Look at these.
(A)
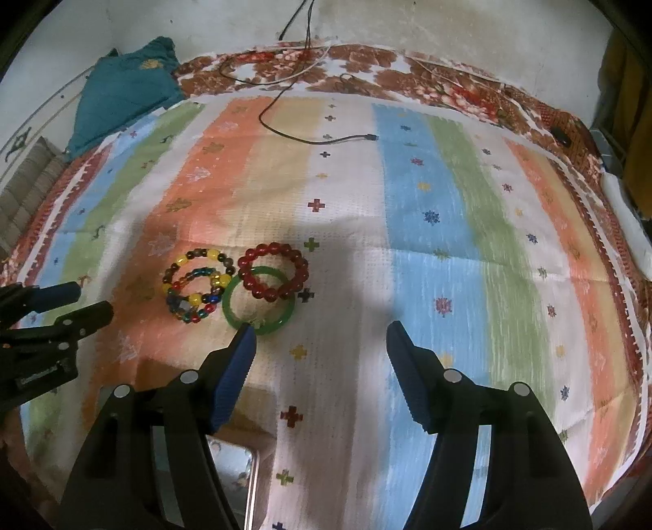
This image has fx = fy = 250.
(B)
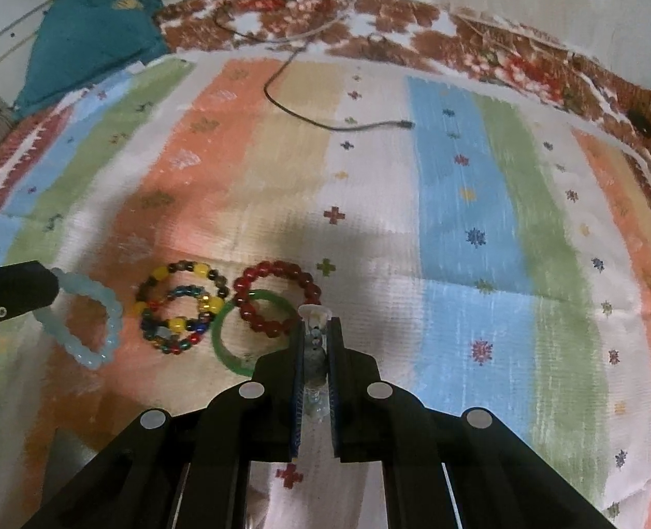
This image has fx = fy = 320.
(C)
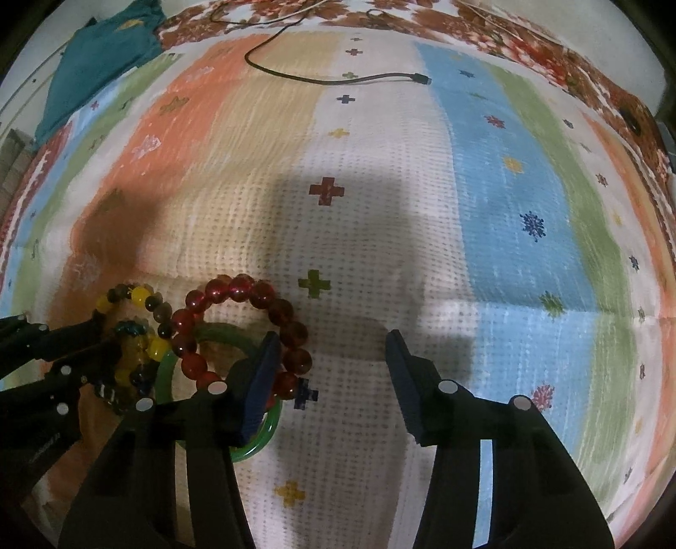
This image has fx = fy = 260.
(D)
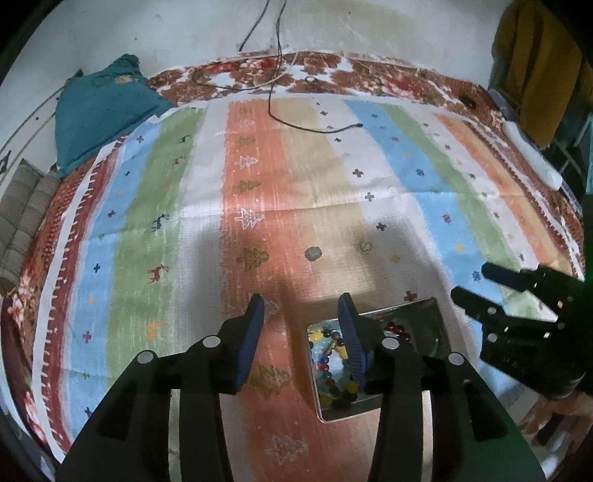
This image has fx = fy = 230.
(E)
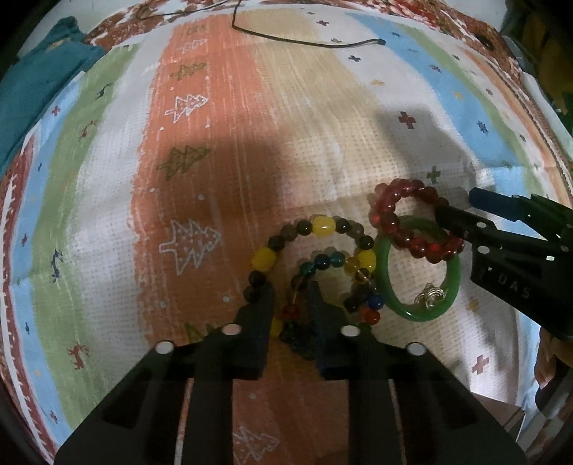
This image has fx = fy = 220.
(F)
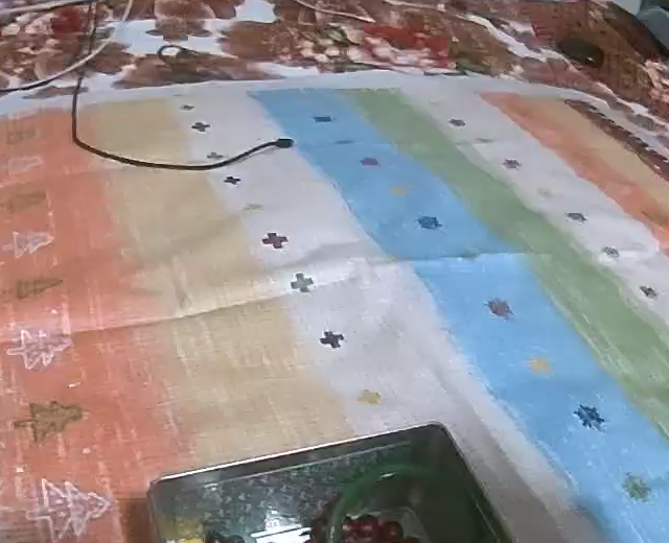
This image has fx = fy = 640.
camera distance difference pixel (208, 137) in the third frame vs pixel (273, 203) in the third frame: 0.03 metres
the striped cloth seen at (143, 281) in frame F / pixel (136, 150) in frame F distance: 0.22 metres
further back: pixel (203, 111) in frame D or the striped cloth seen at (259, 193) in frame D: pixel (203, 111) in frame D
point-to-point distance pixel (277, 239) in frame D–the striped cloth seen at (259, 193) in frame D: 0.09 metres
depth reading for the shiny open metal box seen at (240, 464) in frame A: 0.11 metres
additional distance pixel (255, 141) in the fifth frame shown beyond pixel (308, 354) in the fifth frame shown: 0.04 metres
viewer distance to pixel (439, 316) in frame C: 0.12 metres
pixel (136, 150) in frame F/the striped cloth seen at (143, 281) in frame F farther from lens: pixel (136, 150) in frame F
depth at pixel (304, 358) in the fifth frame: 0.11 metres
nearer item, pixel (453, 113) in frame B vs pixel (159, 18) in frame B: pixel (453, 113) in frame B
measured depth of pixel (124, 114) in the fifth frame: 0.15 metres
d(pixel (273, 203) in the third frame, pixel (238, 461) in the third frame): 0.14 metres
